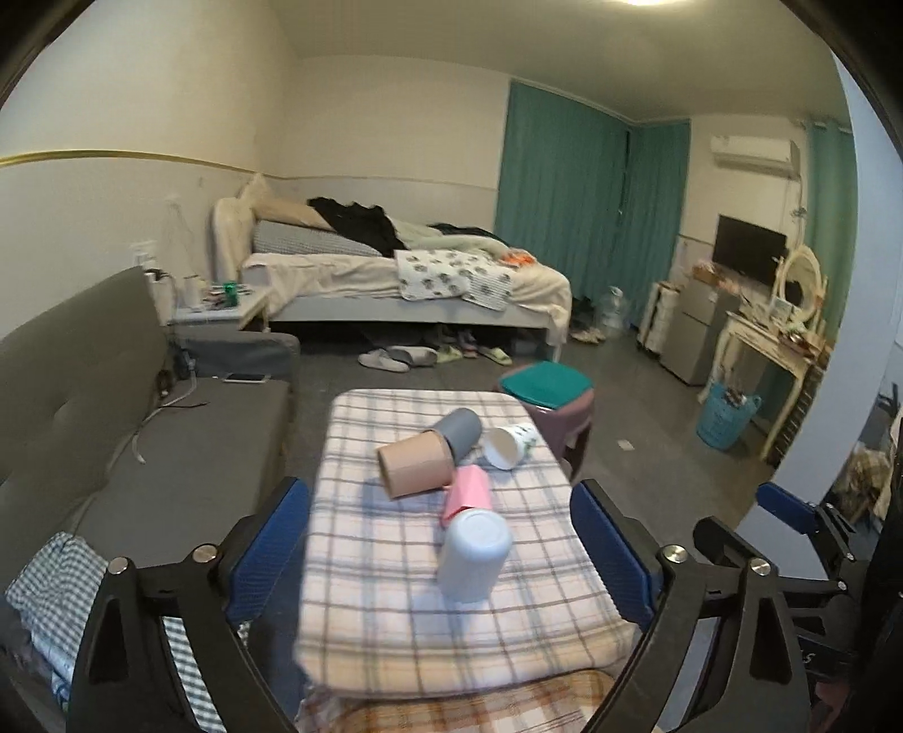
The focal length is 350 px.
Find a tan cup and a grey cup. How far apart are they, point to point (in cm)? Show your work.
Tan cup: at (415, 464), depth ≈ 45.2 cm
Grey cup: at (462, 428), depth ≈ 54.6 cm
Difference across the image ≈ 7.7 cm
Depth difference = 54.6 - 45.2 = 9.4 cm
Distance = sqrt(difference across the image^2 + depth difference^2) = sqrt(7.7^2 + 9.4^2) = 12.2 cm
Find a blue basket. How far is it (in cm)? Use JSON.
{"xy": [719, 426], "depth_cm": 146.7}
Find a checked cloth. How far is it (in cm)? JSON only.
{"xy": [377, 627], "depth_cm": 30.0}
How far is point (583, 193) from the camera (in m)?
3.22
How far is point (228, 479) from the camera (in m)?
0.70
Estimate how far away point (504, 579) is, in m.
0.37
